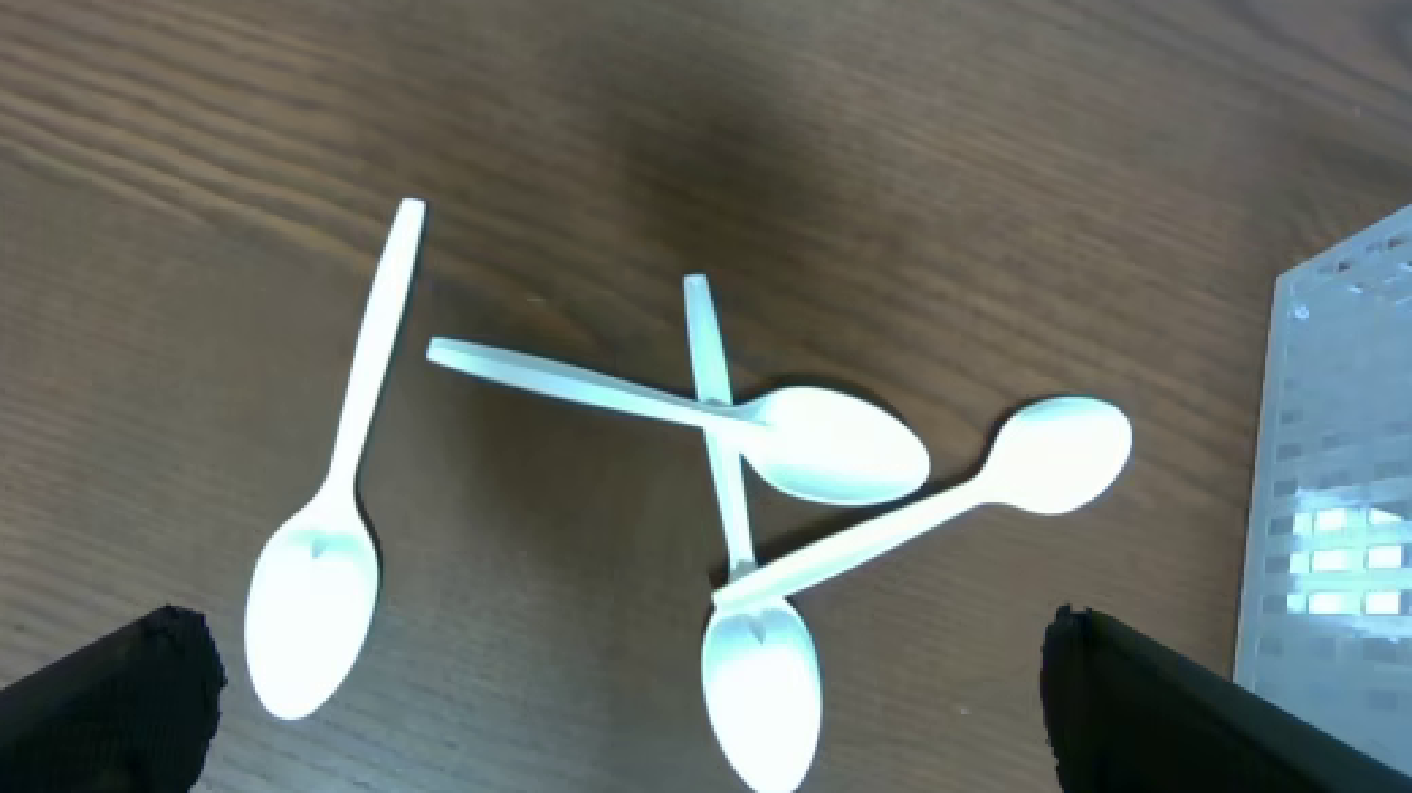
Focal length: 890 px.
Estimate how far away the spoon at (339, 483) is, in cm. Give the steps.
Physical size ≈ 17.1 cm
Edge pixels: (281, 718), (411, 199)
Size in pixels = √((411 - 281)² + (718 - 199)²) = 535 px
Depth = focal length · physical size / size in pixels = 890 · 17.1 / 535 = 28.4 cm
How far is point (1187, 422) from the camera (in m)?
0.321
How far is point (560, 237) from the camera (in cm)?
31.4
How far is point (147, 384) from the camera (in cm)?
28.4
